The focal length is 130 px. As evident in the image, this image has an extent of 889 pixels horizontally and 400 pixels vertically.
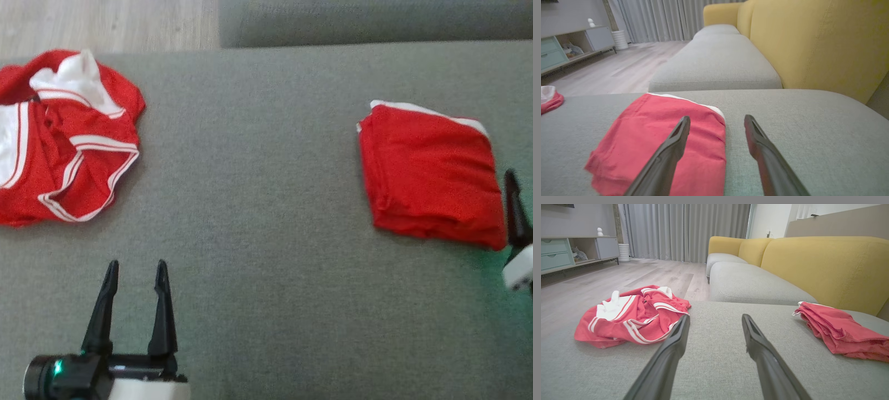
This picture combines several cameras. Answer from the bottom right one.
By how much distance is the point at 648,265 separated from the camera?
8.688 feet

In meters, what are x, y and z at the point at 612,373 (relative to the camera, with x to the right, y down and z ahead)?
(-0.151, 0.097, 0.191)

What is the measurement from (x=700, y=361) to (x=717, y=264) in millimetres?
1331

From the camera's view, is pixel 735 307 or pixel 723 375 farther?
pixel 735 307

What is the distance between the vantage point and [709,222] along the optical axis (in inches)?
125.20

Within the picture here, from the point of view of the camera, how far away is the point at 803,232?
1360mm

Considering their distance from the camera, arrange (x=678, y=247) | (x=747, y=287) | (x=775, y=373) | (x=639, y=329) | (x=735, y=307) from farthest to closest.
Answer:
(x=678, y=247) → (x=747, y=287) → (x=735, y=307) → (x=639, y=329) → (x=775, y=373)

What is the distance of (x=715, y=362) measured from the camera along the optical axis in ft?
0.723

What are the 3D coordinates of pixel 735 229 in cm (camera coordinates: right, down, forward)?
(49.9, -194.9, 328.3)

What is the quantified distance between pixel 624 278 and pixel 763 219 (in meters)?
2.474

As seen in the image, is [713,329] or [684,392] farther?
[713,329]

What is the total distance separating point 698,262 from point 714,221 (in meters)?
1.054

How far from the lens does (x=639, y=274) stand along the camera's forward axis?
1990mm

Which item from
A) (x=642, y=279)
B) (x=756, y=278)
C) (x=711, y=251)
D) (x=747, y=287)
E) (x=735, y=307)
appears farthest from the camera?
(x=711, y=251)

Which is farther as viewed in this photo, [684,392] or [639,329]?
[639,329]

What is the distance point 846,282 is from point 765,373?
2.761 ft

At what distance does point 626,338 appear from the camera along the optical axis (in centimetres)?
22.0

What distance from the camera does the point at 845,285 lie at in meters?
0.626

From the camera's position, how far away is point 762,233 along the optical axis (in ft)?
7.713

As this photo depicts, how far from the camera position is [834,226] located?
3.316 feet

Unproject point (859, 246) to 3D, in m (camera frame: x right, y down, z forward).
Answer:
(0.674, -0.284, 0.577)

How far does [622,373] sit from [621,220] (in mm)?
3973

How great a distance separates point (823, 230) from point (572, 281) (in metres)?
2.703
